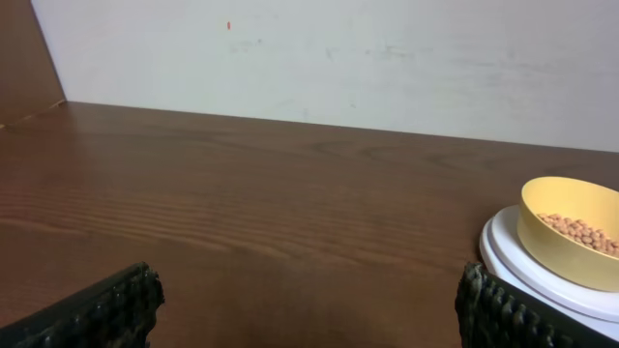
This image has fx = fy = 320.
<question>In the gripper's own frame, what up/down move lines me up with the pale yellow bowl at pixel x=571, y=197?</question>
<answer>down by 3.6 inches</answer>
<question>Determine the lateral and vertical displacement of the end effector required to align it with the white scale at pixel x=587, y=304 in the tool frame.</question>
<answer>right by 8.7 inches; down by 5.2 inches</answer>
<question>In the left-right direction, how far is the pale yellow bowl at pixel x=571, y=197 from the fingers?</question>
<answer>right by 10.6 inches</answer>
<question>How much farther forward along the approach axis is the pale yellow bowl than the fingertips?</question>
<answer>about 8.2 inches</answer>
